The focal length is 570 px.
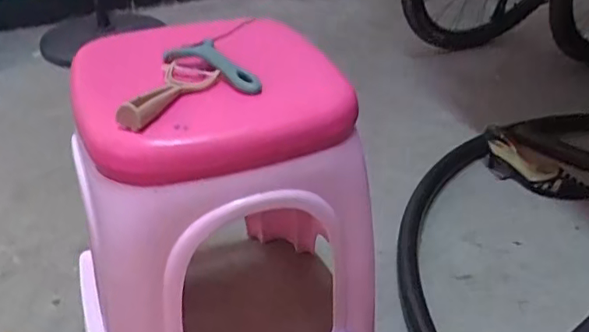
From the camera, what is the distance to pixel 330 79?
71.0 cm

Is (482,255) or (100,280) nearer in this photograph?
(100,280)

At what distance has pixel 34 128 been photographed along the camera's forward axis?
1276 millimetres

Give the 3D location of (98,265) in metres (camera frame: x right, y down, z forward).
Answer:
(-0.217, 0.110, 0.628)

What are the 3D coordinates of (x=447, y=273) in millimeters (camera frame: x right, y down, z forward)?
(264, 186, 980)

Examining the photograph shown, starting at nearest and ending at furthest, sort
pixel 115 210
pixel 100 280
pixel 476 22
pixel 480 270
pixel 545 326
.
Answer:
pixel 115 210 → pixel 100 280 → pixel 545 326 → pixel 480 270 → pixel 476 22

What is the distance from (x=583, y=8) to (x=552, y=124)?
45.5 centimetres

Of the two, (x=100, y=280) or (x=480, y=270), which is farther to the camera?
(x=480, y=270)

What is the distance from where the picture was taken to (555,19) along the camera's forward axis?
143.7cm

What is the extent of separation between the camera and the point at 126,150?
530mm

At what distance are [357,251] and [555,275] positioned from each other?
0.472 metres

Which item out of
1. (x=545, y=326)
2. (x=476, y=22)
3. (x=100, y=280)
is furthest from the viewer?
(x=476, y=22)

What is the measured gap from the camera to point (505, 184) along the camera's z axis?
3.826 ft

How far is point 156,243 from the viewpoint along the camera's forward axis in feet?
1.919

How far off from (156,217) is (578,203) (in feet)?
2.926

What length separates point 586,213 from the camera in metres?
1.099

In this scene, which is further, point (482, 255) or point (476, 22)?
point (476, 22)

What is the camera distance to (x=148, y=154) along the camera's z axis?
0.535 meters

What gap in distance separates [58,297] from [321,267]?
1.460 feet

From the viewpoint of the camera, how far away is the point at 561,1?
1419 mm

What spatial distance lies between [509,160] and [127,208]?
2.873 ft

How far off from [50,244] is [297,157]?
2.052 ft

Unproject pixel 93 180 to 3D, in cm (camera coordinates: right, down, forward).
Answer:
(-19.9, 1.4, 56.4)
